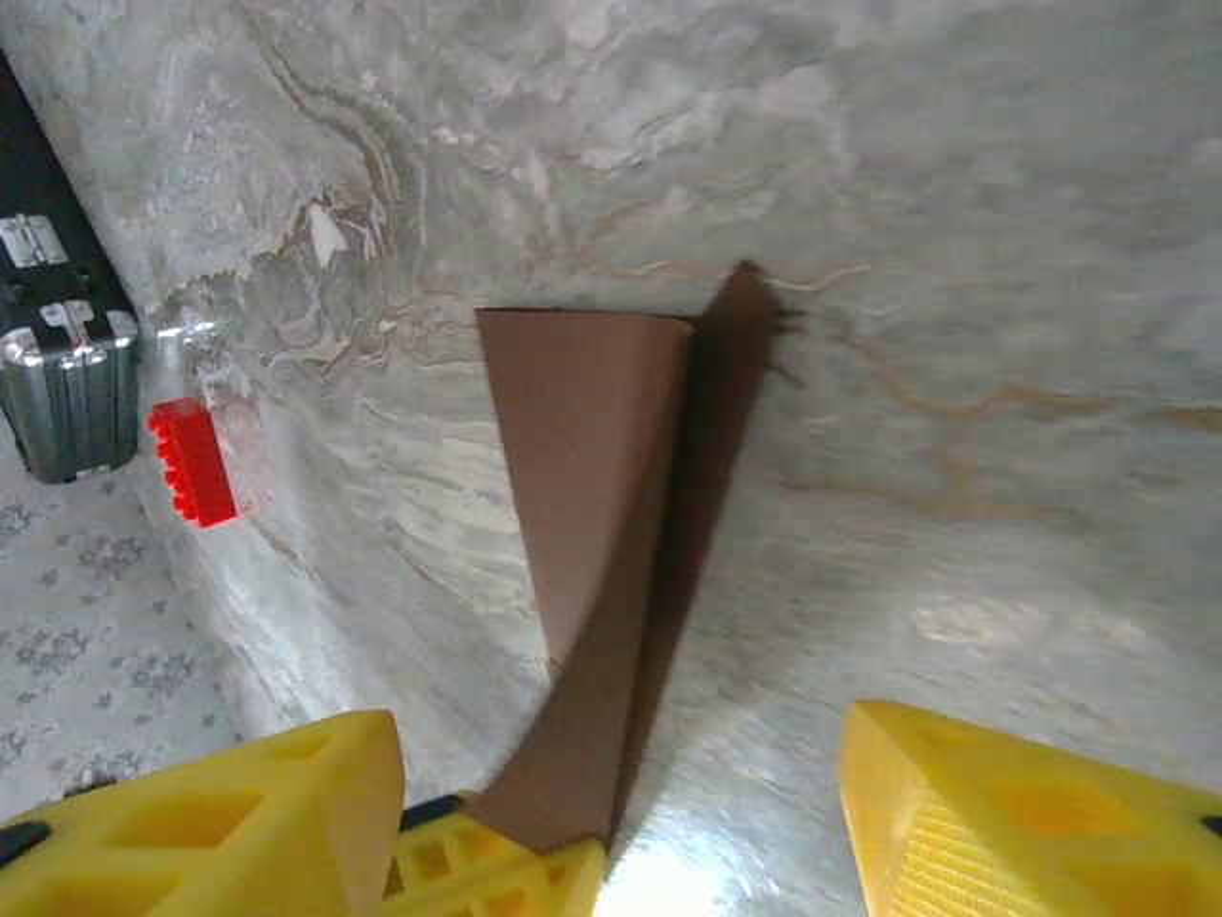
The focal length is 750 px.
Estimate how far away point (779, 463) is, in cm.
13.0
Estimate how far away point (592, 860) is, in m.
0.195
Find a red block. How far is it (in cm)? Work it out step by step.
Pixel: (188, 449)
Opposite edges: (173, 401), (211, 523)
Size in the image = sqrt((211 - 173)^2 + (523 - 401)^2) = 128 px
Physical size: about 6.7 cm
Depth = focal length * physical size / size in the image = 750 * 6.7 / 128 = 39.3 cm
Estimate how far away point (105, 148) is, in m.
0.363
